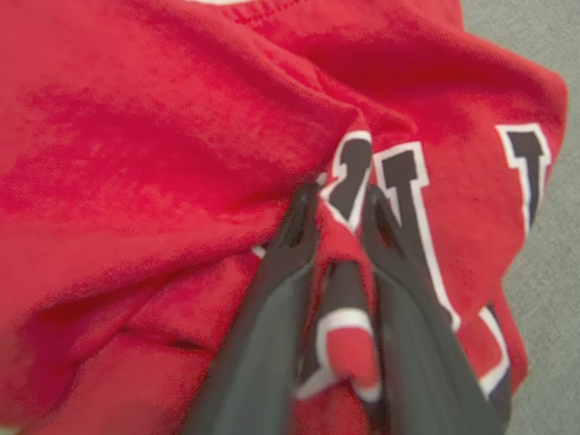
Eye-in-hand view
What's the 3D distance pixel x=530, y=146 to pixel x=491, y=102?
approximately 1.5 cm
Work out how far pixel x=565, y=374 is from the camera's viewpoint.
approximately 15.4 cm
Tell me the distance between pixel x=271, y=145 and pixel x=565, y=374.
approximately 14.4 cm
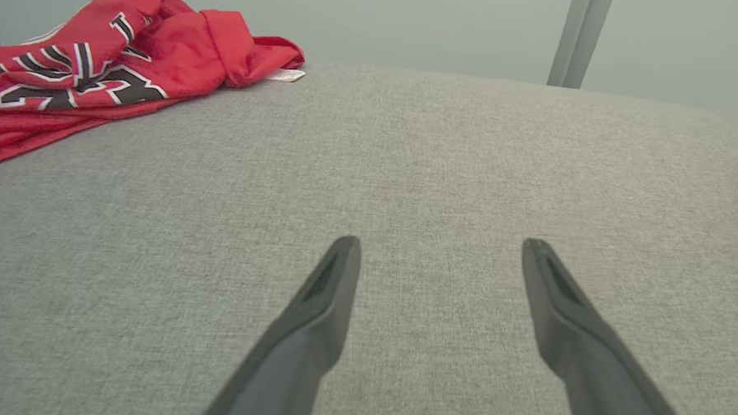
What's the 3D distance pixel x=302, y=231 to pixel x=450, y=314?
approximately 8.8 cm
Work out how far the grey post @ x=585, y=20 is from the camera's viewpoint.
approximately 65.8 cm
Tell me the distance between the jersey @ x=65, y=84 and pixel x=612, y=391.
approximately 34.7 cm
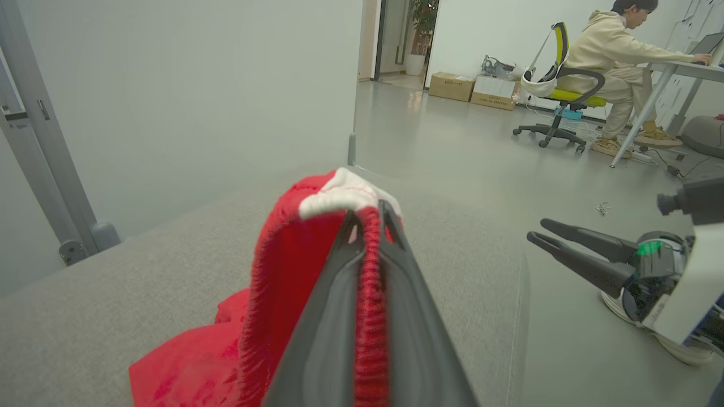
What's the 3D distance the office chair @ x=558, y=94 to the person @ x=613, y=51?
approximately 43.3 cm
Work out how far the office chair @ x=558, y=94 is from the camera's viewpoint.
approximately 221.8 cm
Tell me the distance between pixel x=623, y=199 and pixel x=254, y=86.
approximately 209.0 cm
